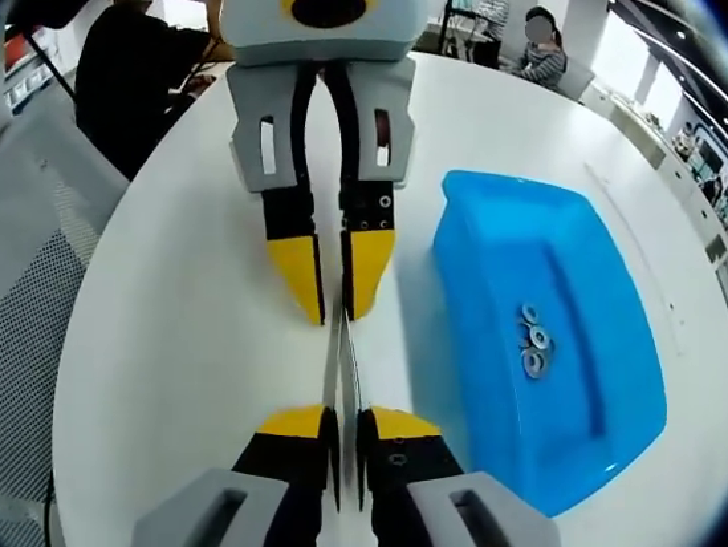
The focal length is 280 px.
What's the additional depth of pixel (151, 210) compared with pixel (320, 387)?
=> That's about 5.6 centimeters.
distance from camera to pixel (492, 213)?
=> It's roughly 16.0 centimeters from the lens.
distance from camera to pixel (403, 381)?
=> Depth: 13.1 centimeters.
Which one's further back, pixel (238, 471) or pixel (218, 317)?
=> Pixel (218, 317) is the more distant one.
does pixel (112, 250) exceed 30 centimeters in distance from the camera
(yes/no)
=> No
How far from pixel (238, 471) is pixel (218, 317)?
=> I get 10.2 centimeters.
